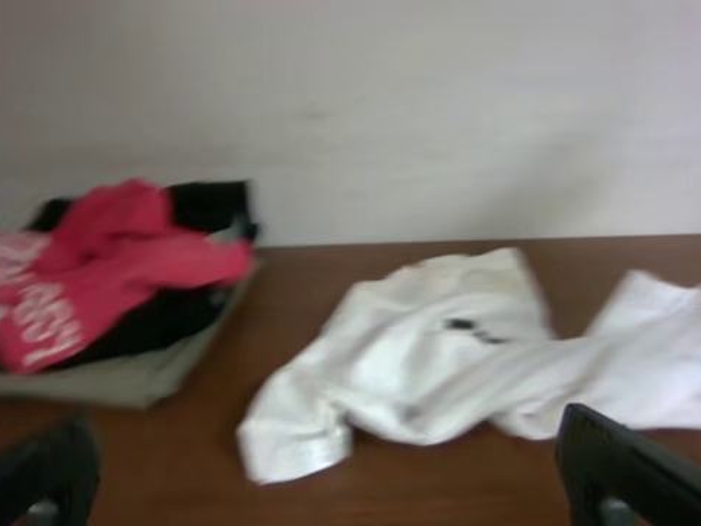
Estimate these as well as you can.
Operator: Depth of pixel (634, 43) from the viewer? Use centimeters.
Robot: 54.3 centimeters
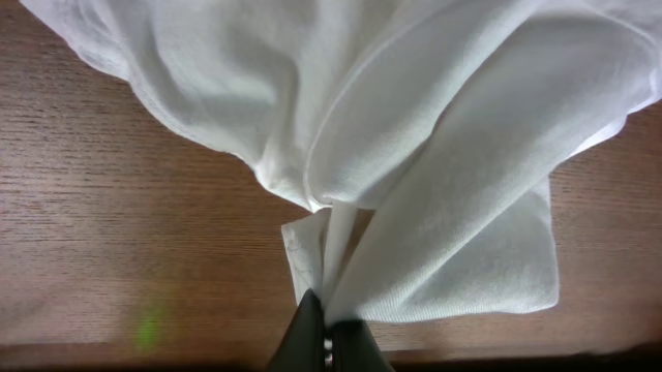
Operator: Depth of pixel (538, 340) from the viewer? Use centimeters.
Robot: 24.7 centimeters
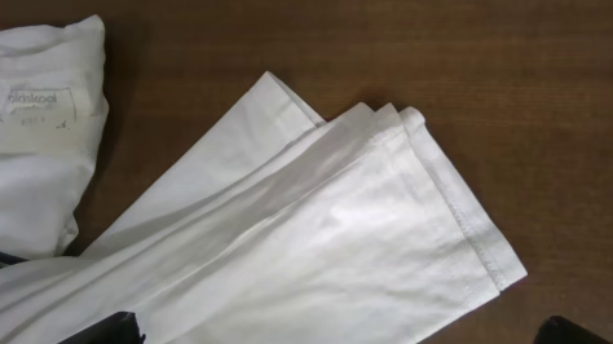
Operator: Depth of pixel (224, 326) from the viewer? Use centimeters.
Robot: 28.6 centimeters
